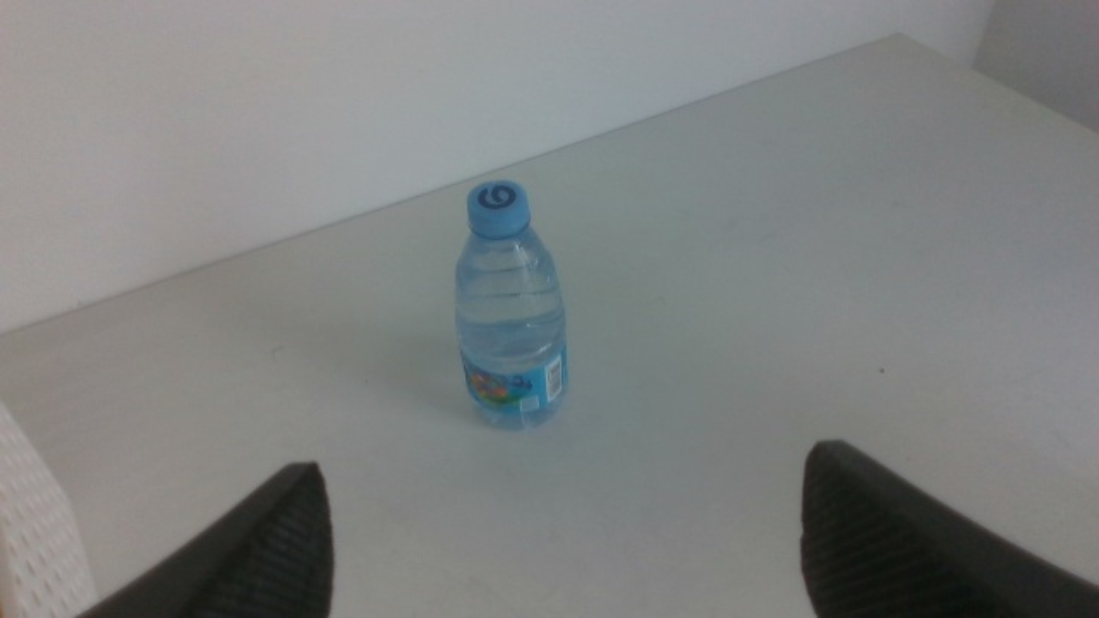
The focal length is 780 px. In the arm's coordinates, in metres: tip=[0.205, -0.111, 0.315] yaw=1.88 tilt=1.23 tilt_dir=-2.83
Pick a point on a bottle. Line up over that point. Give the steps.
Bottle: at (512, 309)
Where the gripper would land: below the image
Offset right in the image ≈ -0.028 m
Offset up in the image ≈ 0.243 m
Image right, in the arm's axes = (cos(yaw), sin(yaw)) = (cos(1.88), sin(1.88)) = (-0.304, 0.953)
Image up, in the arm's axes = (-sin(yaw), cos(yaw)) = (-0.953, -0.304)
Move = offset right × image right + offset up × image up = -0.028 × (-0.304, 0.953) + 0.243 × (-0.953, -0.304) = (-0.223, -0.101) m
Goal = tip + move = (0.205, -0.111) + (-0.223, -0.101) = (-0.018, -0.212) m
Length of the move = √((-0.223)² + (-0.101)²) = 0.245 m
Lined up before the move (within 0.02 m)? 0.245 ≥ 0.02, so no
